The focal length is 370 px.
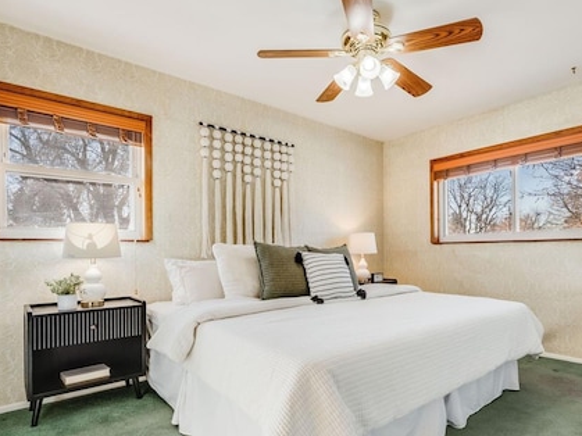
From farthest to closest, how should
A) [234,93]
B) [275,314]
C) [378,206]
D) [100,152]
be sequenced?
1. [378,206]
2. [234,93]
3. [100,152]
4. [275,314]

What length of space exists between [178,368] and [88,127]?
6.18ft

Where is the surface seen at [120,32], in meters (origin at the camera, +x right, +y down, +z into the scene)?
(-1.12, -1.23, 2.67)

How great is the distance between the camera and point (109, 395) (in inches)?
103

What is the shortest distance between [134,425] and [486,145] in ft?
12.8

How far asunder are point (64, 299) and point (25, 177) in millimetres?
935

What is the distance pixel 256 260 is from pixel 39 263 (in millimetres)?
1443

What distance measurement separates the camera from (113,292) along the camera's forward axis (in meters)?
2.83

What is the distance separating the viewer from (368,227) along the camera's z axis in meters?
4.67

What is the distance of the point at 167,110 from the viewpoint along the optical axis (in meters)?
3.23

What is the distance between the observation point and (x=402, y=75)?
241cm

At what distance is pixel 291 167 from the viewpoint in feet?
12.7

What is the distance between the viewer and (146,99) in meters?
3.14

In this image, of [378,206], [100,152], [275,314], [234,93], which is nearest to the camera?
[275,314]

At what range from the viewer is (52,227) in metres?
2.74

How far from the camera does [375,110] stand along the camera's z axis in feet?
12.6

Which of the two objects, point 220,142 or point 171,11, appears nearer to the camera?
point 171,11

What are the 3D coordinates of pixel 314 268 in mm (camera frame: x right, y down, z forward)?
(192, 393, 2747)

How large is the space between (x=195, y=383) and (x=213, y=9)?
2189 millimetres

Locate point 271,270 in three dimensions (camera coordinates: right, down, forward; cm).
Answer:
(-13, 39, 270)

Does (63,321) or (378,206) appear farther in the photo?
(378,206)

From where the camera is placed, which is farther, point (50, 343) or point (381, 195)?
point (381, 195)

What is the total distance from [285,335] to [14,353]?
76.8 inches
